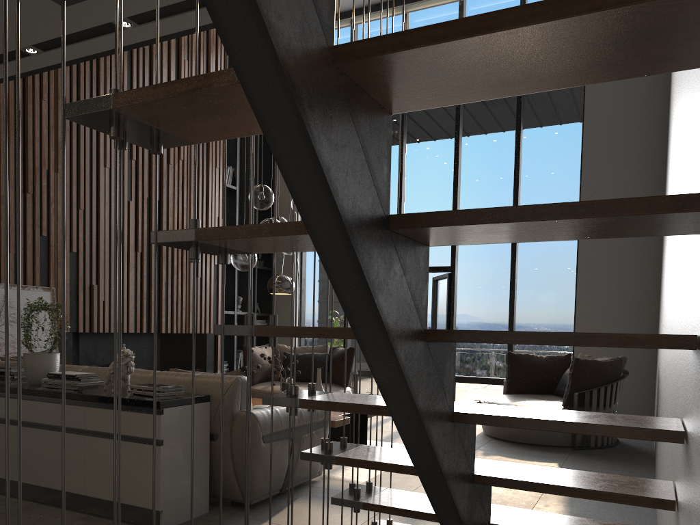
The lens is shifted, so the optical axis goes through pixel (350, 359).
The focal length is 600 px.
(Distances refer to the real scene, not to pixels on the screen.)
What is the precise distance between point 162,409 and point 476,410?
203 centimetres

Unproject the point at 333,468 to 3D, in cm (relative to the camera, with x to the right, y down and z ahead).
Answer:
(-13, 85, 468)

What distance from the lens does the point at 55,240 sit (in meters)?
6.06

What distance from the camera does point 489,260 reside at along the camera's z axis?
850 cm

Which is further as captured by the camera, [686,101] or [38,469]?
[38,469]

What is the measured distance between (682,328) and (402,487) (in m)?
2.68

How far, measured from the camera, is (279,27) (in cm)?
81

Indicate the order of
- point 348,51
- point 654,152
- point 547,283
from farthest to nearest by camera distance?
point 547,283, point 654,152, point 348,51

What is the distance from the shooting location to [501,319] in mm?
8449

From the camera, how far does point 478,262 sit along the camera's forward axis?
8.56 meters

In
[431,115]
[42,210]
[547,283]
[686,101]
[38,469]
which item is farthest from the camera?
[431,115]

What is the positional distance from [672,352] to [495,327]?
612 cm

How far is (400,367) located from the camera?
1.26 m

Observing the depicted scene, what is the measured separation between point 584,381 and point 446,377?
15.3 ft

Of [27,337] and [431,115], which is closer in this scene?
[27,337]

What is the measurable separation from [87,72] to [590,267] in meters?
6.27

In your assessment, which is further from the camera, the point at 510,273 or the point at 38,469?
the point at 510,273

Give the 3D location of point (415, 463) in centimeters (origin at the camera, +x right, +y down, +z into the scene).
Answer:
(17, 27, 156)

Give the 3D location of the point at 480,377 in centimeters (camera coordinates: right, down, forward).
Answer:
(189, 25, 863)

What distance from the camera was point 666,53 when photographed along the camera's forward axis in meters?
0.89

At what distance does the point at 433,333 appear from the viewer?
139 centimetres

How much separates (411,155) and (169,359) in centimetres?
462

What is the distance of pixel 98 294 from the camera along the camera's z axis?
21.5 feet
